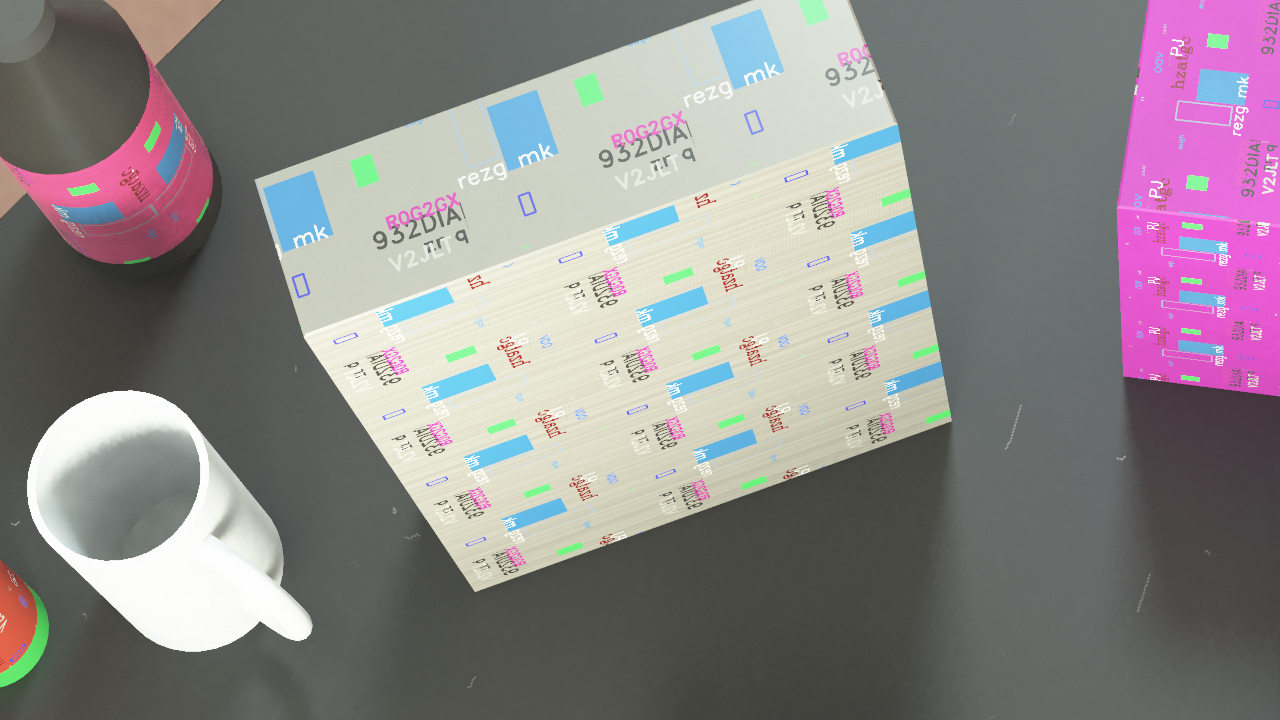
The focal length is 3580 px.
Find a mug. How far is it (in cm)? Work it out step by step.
Pixel: (136, 501)
Endpoints: (101, 594), (239, 481)
Size in the image = sqrt((239 - 101)^2 + (594 - 481)^2) = 178 px
Physical size: about 6.3 cm
Depth = focal length * physical size / size in the image = 3580 * 6.3 / 178 = 126.7 cm
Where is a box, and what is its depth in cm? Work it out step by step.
Pixel: (623, 285)
Endpoints: (341, 393), (909, 189)
Size in the image = sqrt((909 - 341)^2 + (393 - 189)^2) = 604 px
Physical size: about 18.8 cm
Depth = focal length * physical size / size in the image = 3580 * 18.8 / 604 = 111.4 cm
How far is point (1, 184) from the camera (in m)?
1.974
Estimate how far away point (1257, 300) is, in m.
1.219
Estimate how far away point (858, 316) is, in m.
1.194
